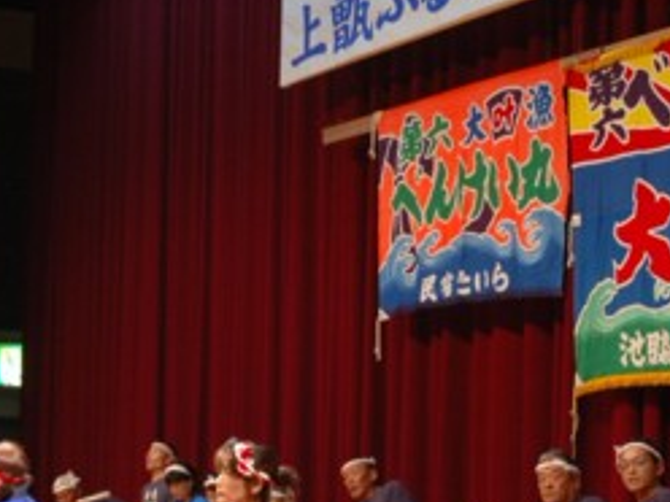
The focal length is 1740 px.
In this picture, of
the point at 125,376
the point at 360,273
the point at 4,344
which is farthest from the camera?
the point at 4,344

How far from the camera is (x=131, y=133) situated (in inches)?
539

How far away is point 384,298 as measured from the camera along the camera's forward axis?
10375mm

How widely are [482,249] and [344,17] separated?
6.24 feet

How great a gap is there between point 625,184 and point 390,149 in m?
2.09

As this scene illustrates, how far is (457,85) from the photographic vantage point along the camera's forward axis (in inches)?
401

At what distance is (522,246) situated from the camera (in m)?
9.39

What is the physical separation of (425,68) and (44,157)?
583 centimetres

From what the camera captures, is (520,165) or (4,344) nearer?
(520,165)

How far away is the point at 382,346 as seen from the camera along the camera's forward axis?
10.5 meters

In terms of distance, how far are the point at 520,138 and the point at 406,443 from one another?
1953mm

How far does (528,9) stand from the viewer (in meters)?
9.72

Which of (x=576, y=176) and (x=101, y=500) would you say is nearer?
(x=576, y=176)

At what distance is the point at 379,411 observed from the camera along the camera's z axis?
10.6 metres

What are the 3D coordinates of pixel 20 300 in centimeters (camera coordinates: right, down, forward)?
(-299, 47, 1642)

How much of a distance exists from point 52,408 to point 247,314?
10.9ft

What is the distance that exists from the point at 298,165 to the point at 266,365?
4.42ft

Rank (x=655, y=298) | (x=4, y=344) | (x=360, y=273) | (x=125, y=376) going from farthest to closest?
(x=4, y=344) → (x=125, y=376) → (x=360, y=273) → (x=655, y=298)

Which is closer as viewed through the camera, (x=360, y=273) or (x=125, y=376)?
(x=360, y=273)

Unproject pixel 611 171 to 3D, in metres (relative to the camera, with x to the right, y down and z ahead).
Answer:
(1.39, -0.40, 8.86)

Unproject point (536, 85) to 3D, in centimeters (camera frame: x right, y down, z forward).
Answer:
(107, -88, 940)

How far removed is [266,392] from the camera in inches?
454

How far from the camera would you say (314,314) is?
11.3 m
